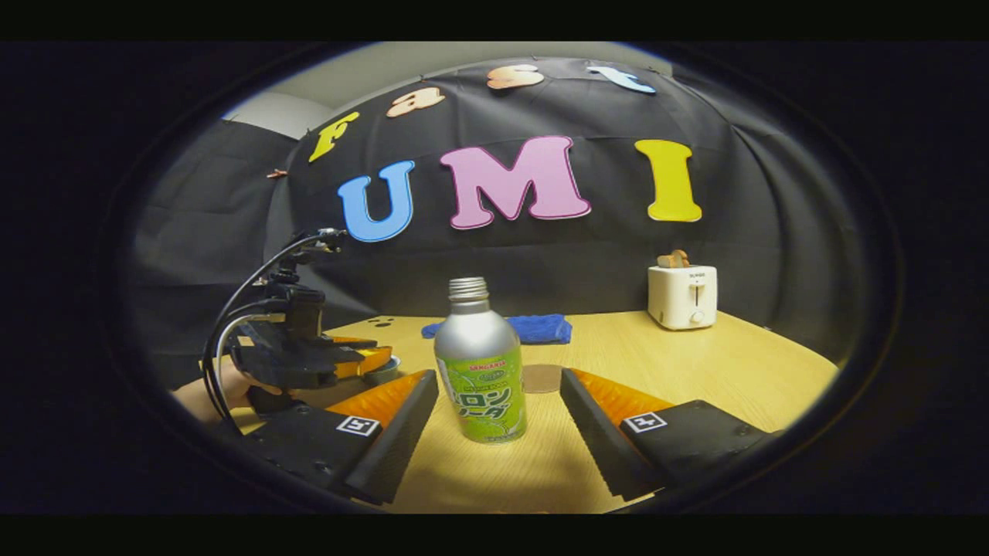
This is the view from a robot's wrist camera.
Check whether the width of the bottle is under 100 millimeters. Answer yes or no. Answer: yes
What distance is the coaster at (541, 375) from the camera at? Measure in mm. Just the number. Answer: 332
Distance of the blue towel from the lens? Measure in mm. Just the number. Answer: 513
